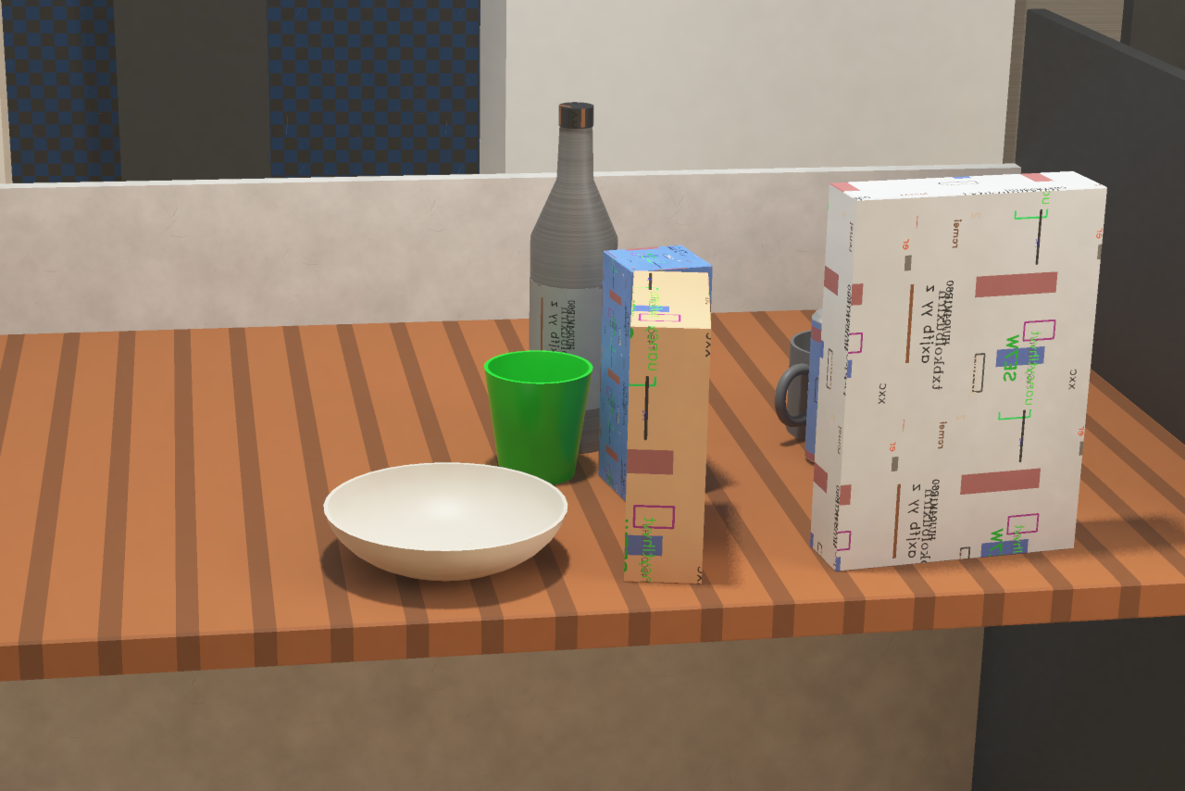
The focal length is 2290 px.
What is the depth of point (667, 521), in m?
1.72
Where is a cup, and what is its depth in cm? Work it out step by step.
Position in the image: (538, 410)
Edges: (490, 407), (582, 422)
Size in pixels = sqrt((582 - 490)^2 + (422 - 407)^2) = 93 px
Physical size: about 7.8 cm
Depth = focal length * physical size / size in pixels = 2290 * 7.8 / 93 = 192.1 cm
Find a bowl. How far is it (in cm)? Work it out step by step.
Position in the image: (445, 519)
Edges: (328, 521), (563, 521)
Size in pixels = 563 - 328 = 235 px
Physical size: about 18.1 cm
Depth = focal length * physical size / size in pixels = 2290 * 18.1 / 235 = 176.4 cm
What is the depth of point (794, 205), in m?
2.41
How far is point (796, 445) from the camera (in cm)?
204.0
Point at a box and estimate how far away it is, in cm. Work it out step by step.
Position in the image: (954, 367)
Edges: (948, 560), (968, 177)
Size in pixels = sqrt((968 - 948)^2 + (560 - 177)^2) = 384 px
Physical size: about 29.9 cm
Depth = focal length * physical size / size in pixels = 2290 * 29.9 / 384 = 178.3 cm
